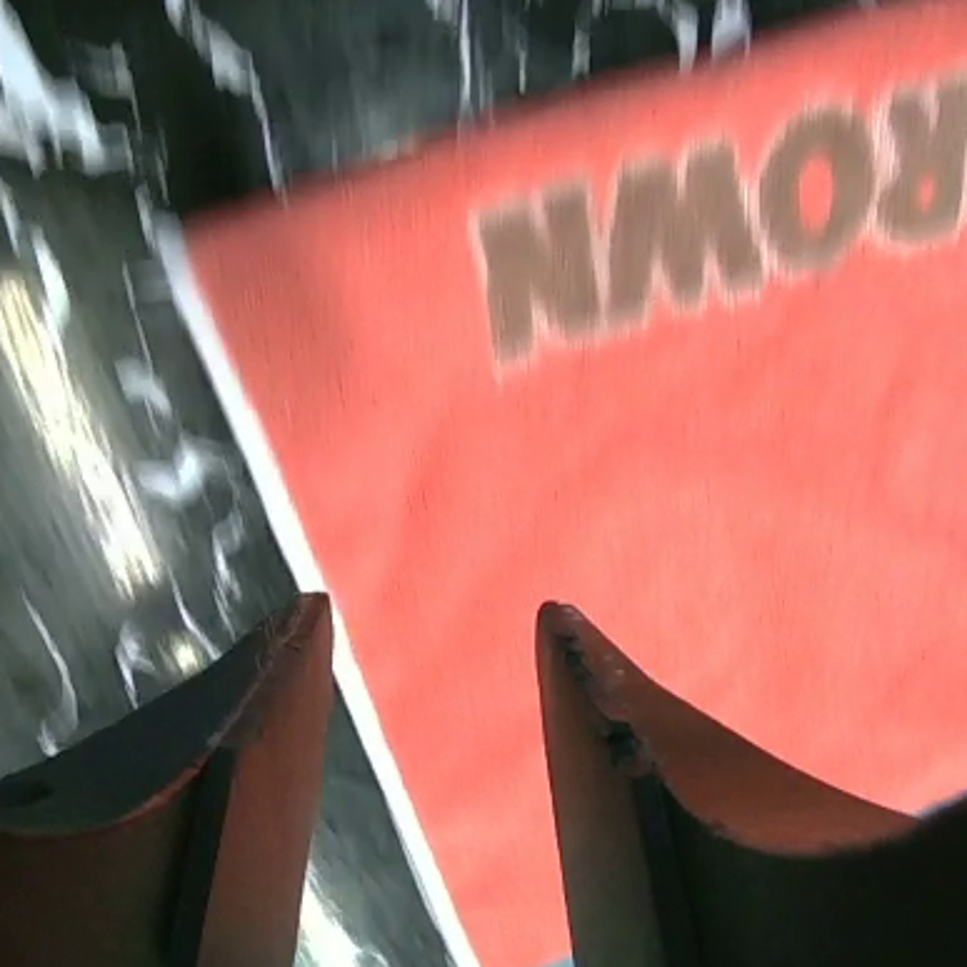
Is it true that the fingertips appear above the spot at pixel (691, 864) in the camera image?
yes

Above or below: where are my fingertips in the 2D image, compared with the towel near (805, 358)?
below

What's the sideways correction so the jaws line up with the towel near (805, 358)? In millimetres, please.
right: 89 millimetres

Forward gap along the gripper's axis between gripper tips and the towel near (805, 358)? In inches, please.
3.9 inches

